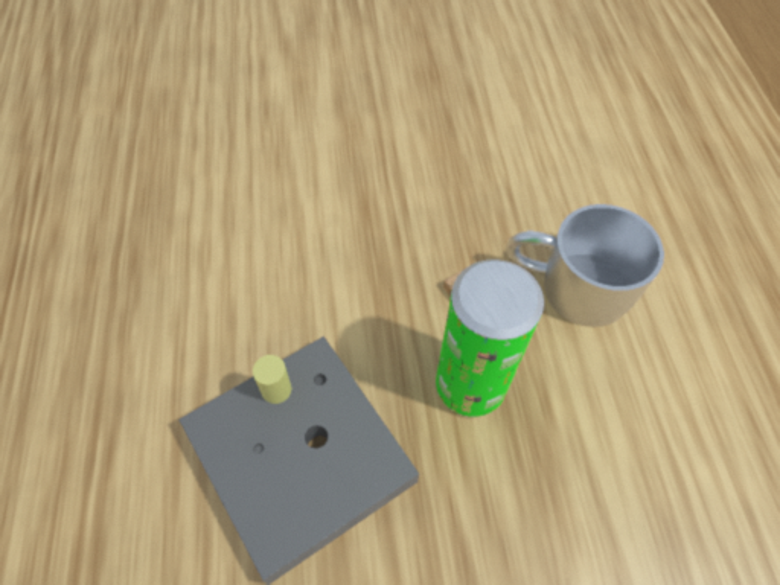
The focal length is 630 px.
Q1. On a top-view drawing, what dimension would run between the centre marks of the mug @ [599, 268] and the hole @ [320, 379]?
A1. approximately 23.1 centimetres

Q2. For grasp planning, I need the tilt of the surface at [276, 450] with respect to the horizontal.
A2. approximately 0 deg

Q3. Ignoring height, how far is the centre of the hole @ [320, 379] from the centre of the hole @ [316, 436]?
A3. approximately 4.2 centimetres

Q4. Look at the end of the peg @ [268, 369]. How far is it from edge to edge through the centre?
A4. approximately 2.1 centimetres

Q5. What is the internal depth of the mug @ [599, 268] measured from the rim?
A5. approximately 5.9 centimetres

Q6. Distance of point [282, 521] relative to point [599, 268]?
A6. approximately 31.9 centimetres

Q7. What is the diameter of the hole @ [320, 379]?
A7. approximately 0.9 centimetres

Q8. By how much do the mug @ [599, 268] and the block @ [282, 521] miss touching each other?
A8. approximately 15.8 centimetres

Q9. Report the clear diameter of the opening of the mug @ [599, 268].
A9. approximately 7.1 centimetres

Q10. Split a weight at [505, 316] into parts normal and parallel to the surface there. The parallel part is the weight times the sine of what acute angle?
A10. approximately 0 deg

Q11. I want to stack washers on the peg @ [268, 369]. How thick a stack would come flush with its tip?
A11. approximately 3.5 centimetres

